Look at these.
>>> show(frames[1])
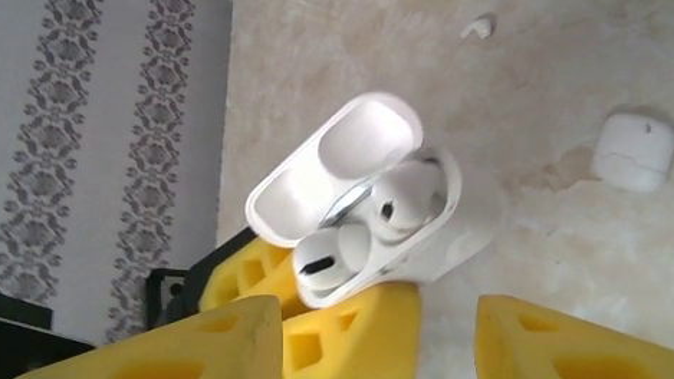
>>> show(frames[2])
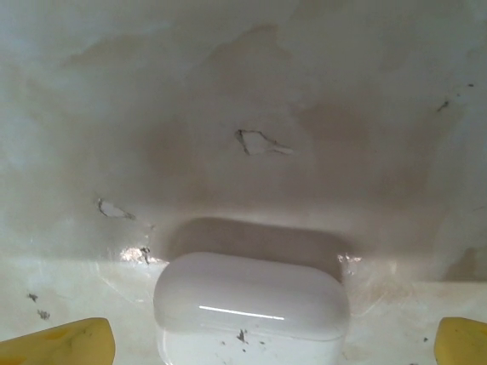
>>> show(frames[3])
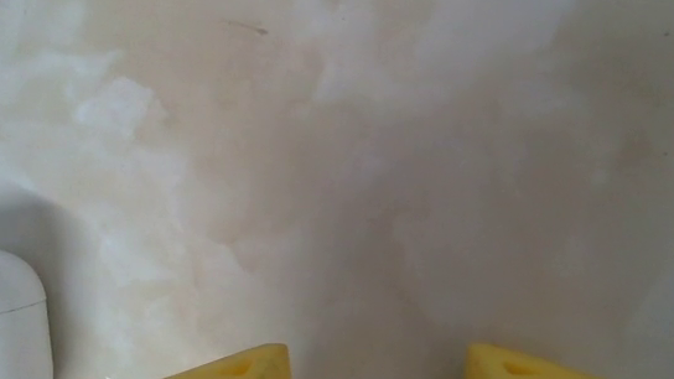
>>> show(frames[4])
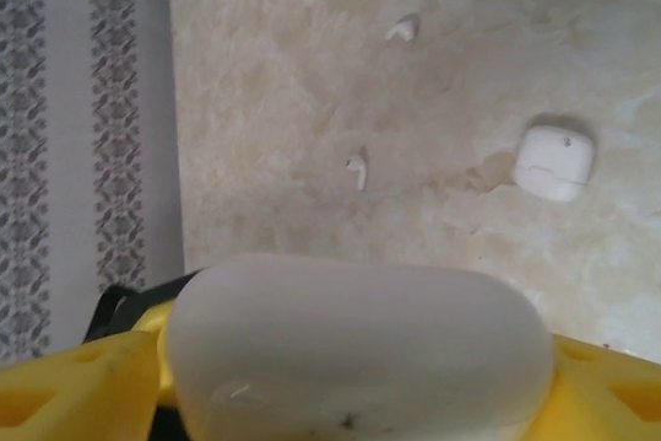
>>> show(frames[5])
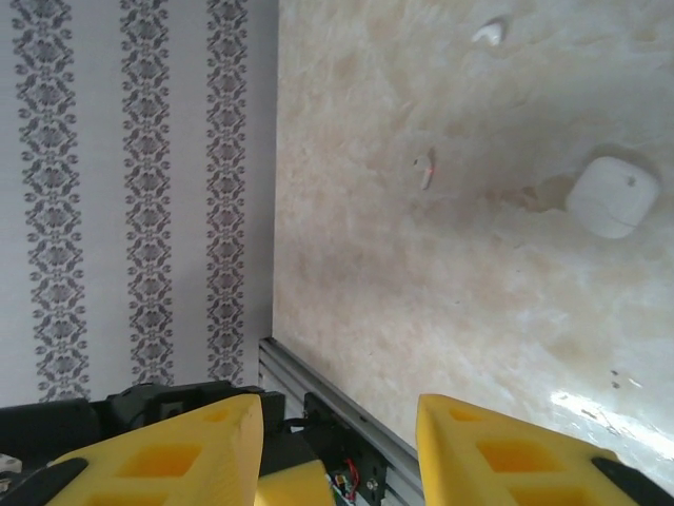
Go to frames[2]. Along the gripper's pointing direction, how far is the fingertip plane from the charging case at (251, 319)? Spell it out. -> six millimetres
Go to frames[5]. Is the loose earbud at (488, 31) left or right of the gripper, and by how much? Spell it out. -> right one hundred twenty-six millimetres
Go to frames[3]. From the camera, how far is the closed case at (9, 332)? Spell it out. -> one hundred three millimetres
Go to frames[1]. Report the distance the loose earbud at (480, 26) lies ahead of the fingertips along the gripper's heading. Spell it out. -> three hundred seventy-nine millimetres
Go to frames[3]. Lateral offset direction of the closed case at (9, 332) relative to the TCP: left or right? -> left
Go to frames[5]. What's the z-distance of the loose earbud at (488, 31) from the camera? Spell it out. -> three hundred forty-two millimetres
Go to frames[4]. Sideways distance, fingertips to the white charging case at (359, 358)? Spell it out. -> right four millimetres
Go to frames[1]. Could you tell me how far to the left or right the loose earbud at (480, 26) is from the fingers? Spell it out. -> right eighty-seven millimetres
